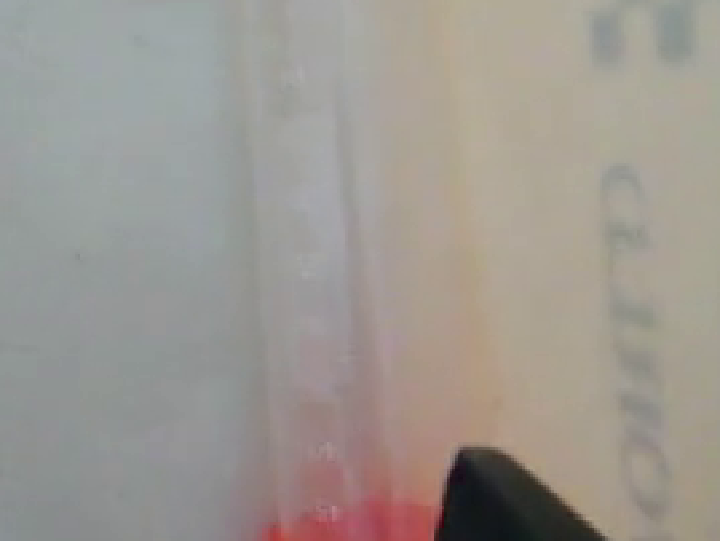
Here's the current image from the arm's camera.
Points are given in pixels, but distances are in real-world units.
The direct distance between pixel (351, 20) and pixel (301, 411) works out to 6.0 centimeters.
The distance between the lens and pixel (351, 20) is 19.9 centimeters.
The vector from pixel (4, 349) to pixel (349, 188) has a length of 5.7 centimeters.
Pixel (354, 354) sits 20.6 centimeters from the camera.
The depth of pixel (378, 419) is 20.8 centimeters.
